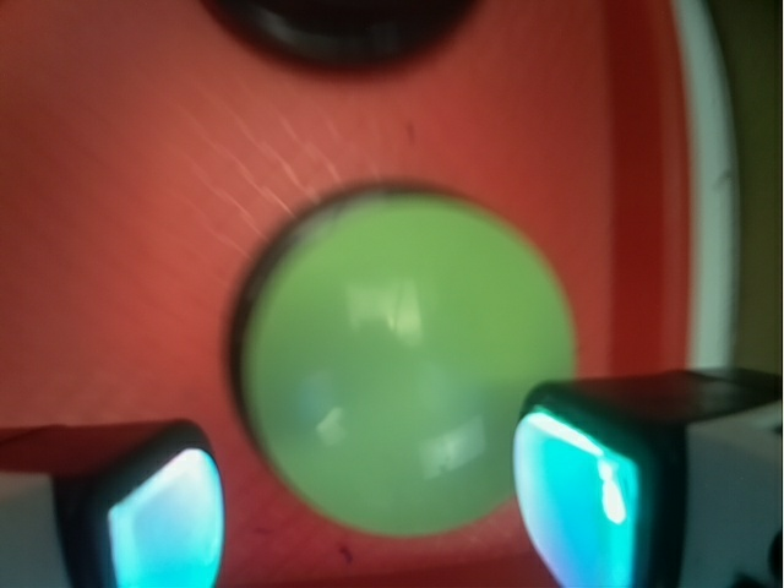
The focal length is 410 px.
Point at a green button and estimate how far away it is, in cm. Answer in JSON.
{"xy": [404, 369], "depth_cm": 7.9}
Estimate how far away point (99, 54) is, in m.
0.096
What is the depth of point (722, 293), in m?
0.136
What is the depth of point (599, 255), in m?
0.121
